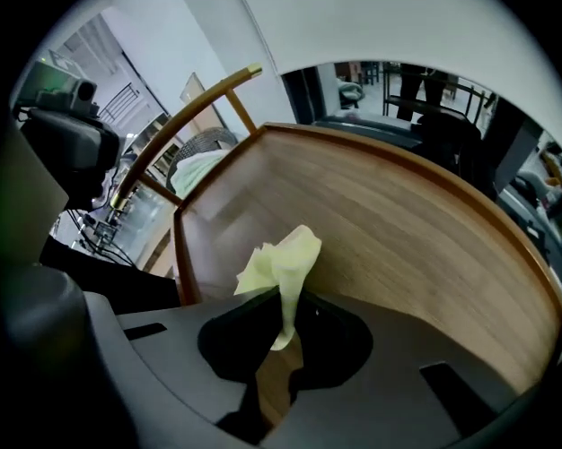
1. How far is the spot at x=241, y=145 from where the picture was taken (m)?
About 0.263 meters.
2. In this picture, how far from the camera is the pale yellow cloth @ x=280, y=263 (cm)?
About 11.3 centimeters.
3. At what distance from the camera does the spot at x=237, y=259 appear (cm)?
About 14.9 centimeters.
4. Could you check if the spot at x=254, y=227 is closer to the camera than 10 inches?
Yes.
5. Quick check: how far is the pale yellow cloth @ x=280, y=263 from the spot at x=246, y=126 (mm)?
About 296 millimeters.
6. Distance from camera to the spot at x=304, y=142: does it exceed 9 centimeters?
Yes.
